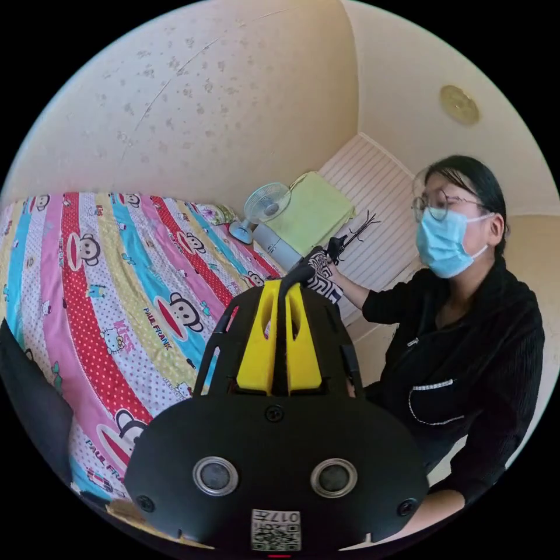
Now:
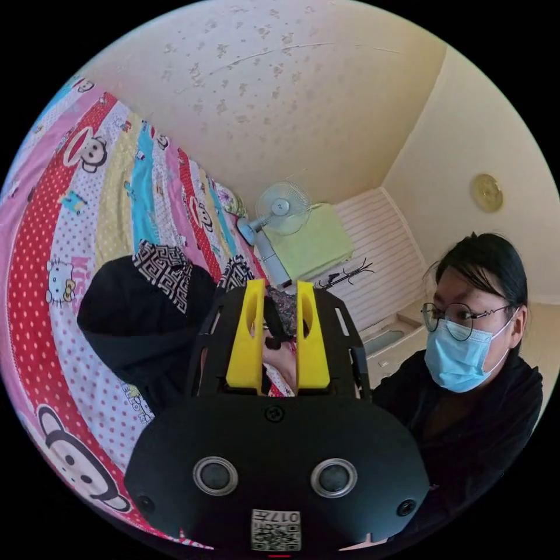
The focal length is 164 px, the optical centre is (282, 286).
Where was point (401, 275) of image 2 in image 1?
[412, 215]
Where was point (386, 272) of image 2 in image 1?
[395, 217]
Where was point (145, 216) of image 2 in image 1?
[147, 271]
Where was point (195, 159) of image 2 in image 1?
[169, 195]
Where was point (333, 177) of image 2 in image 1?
[304, 145]
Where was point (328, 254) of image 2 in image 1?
[330, 220]
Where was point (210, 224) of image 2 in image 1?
[201, 246]
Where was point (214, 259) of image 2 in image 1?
[214, 275]
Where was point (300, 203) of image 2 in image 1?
[274, 190]
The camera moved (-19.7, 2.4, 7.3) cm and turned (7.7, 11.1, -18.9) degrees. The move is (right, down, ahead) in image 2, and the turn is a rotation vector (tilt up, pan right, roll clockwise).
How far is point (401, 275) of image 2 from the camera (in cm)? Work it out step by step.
Same point in image 1: (412, 215)
Lens distortion: too large to triangulate
Estimated depth ≈ 239.0 cm
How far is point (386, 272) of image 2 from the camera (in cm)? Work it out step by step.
Same point in image 1: (395, 217)
Lens distortion: too large to triangulate
Estimated depth ≈ 244.0 cm
